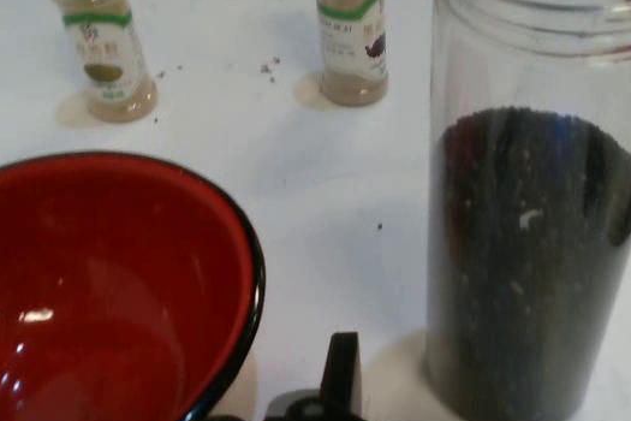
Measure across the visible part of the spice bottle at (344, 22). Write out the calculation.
Actual size ~ 3.5 cm
Edge pixels: (319, 23), (385, 21)
Size in the image = sqrt((385 - 319)**2 + (23 - 21)**2) = 66 px
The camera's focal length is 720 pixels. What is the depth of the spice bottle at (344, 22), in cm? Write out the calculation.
Distance = focal length * actual size / size in the image = 720 * 3.5 / 66 = 38.2 cm
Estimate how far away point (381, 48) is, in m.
0.400
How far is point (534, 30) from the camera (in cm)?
15.6
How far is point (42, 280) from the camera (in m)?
0.311
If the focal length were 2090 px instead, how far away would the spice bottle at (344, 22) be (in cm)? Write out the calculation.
Distance = focal length * actual size / size in the image = 2090 * 3.5 / 66 = 110.8 cm
